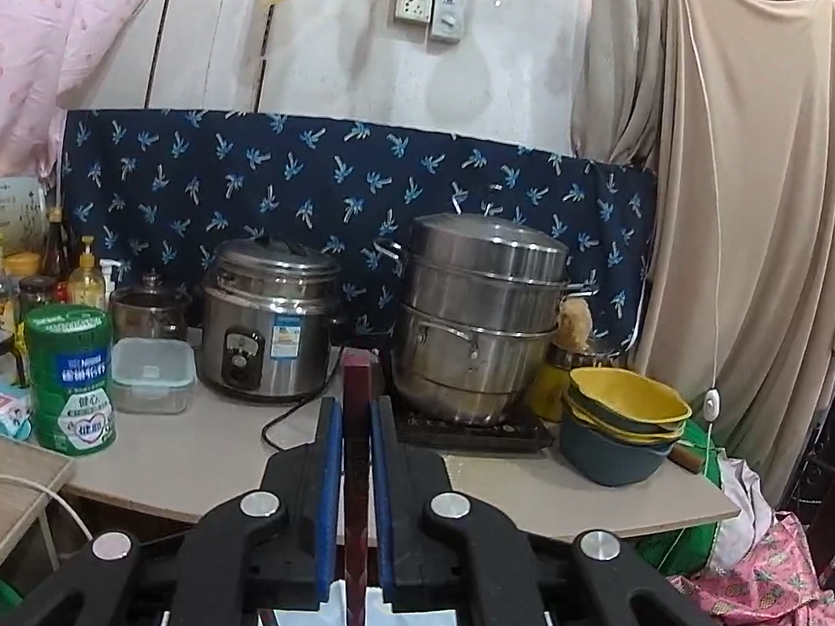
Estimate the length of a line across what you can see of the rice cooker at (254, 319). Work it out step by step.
Real size ≈ 22.3 cm
Edges: (203, 317), (331, 324)
Apparent size = sqrt((331 - 203)^2 + (324 - 317)^2) = 128 px
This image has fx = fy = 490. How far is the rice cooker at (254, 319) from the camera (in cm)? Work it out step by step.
Distance = focal length * real size / apparent size = 490 * 22.3 / 128 = 85.4 cm
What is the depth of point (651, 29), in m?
0.910
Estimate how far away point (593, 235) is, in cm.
102.3
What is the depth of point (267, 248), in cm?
84.7
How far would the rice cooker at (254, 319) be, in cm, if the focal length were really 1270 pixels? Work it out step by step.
Distance = focal length * real size / apparent size = 1270 * 22.3 / 128 = 221.3 cm
